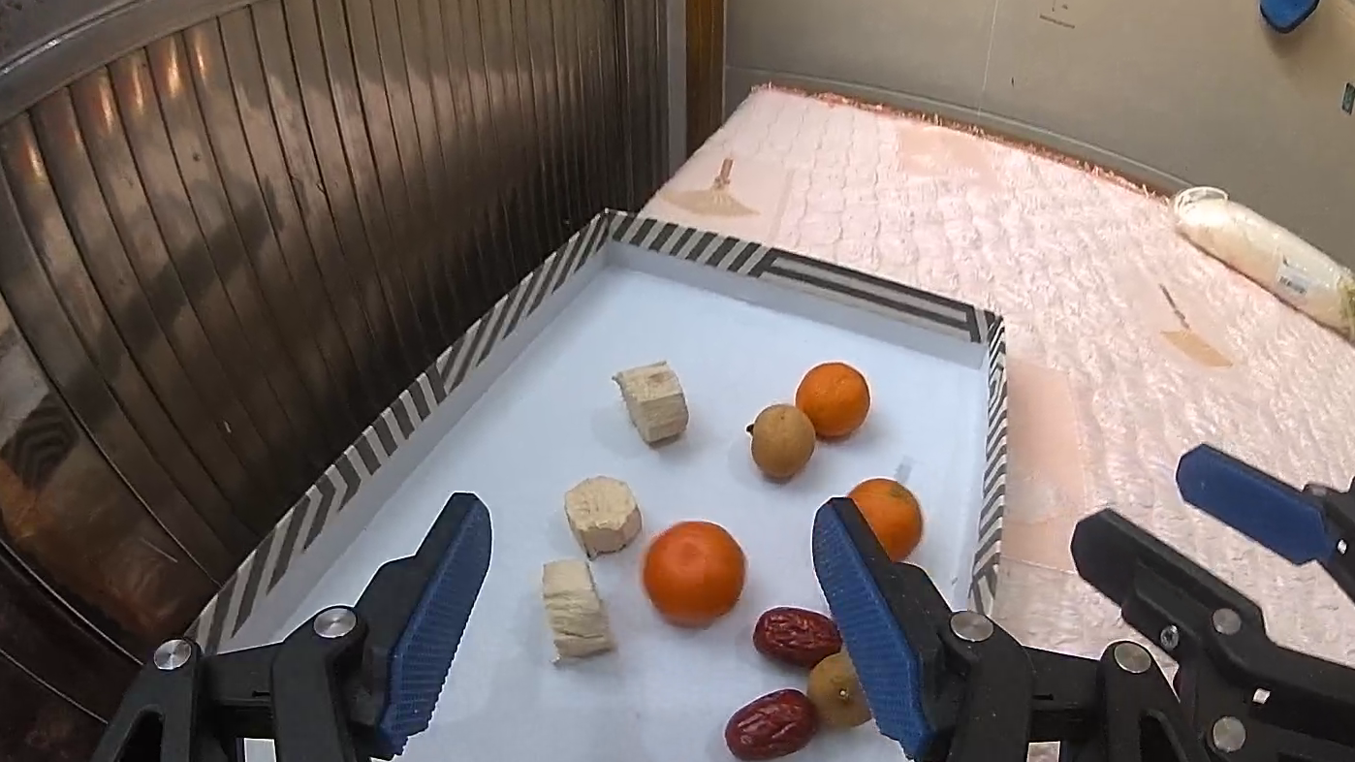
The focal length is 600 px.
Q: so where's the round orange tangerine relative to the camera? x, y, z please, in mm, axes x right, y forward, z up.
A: (14, 177, -64)
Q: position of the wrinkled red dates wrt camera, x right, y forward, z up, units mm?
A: (46, 169, -86)
